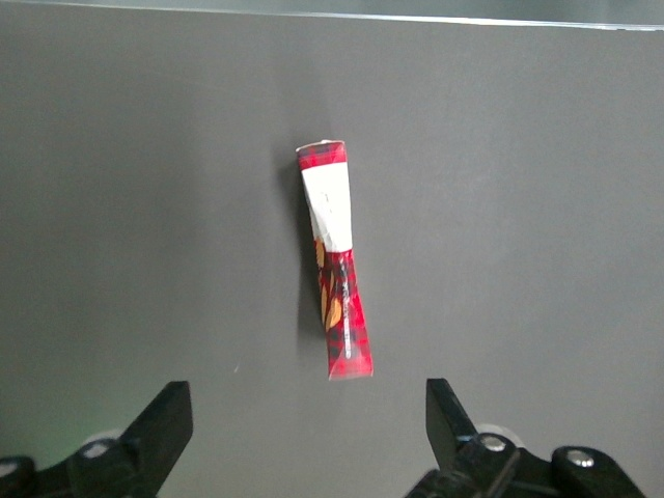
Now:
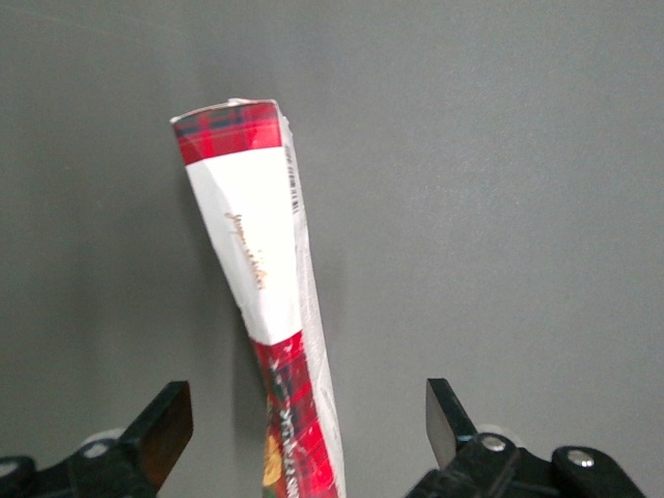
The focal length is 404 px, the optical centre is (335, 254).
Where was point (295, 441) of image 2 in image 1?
[348, 298]
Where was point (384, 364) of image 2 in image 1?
[389, 288]
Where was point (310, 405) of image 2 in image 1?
[355, 284]
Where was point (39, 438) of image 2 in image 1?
[181, 330]
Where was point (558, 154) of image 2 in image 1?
[491, 164]
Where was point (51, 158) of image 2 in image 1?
[199, 163]
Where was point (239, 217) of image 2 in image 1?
[326, 194]
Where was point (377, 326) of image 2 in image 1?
[385, 264]
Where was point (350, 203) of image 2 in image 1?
[370, 191]
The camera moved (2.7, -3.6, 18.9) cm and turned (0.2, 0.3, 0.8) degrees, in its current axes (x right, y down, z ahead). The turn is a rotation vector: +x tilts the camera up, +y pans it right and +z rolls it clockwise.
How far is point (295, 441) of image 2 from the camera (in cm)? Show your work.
Same point in image 1: (348, 298)
Lens distortion: small
With the camera's turn undone = (348, 298) rotated by (-0.2, -0.3, -0.8) degrees = (347, 299)
Shift in y = 299 − 441 = -142 px
Pixels from centre = 299 − 254 = 45 px
Depth = (focal length × move down − pixels from centre × move ahead) / shift = (404 × (-3.6) − 45 × 18.9) / (-142) = (-1454.4 − 850.5) / (-142) = -2304.9 / (-142) = 16.2 cm
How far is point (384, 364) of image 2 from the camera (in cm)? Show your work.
Same point in image 1: (389, 288)
Lens distortion: small
With the camera's turn undone = (389, 288) rotated by (-0.2, -0.3, -0.8) degrees = (387, 289)
Shift in y = 289 − 364 = -75 px
Pixels from centre = 289 − 254 = 35 px
Depth = (focal length × move down − pixels from centre × move ahead) / shift = (404 × (-3.6) − 35 × 18.9) / (-75) = (-1454.4 − 661.5) / (-75) = -2115.9 / (-75) = 28.2 cm
